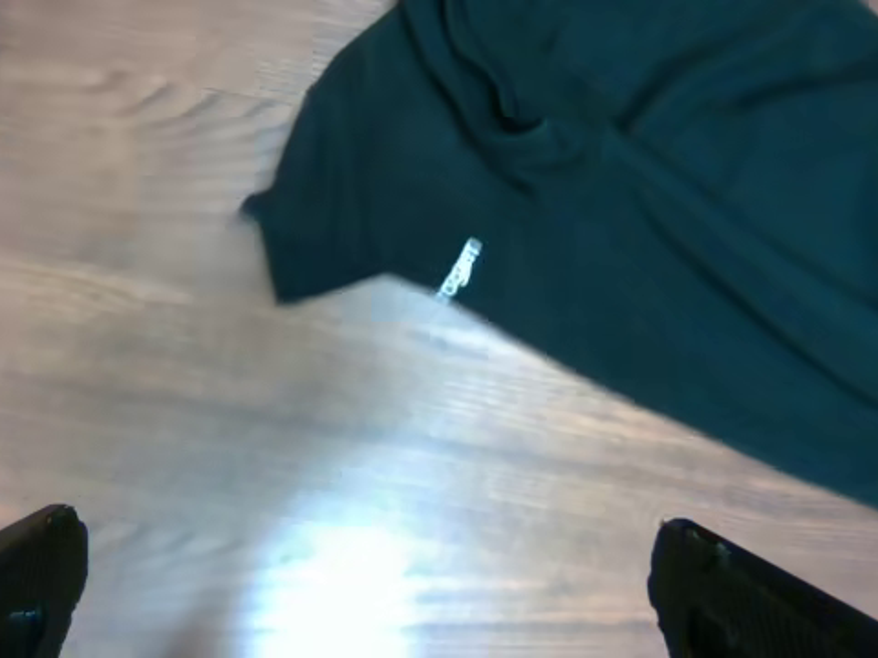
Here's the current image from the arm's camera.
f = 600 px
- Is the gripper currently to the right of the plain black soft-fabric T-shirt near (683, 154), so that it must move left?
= No.
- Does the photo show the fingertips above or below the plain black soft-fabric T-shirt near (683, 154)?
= Below.
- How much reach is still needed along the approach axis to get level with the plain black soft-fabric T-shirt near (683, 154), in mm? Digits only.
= 319
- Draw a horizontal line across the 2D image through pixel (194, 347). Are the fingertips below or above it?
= Below.
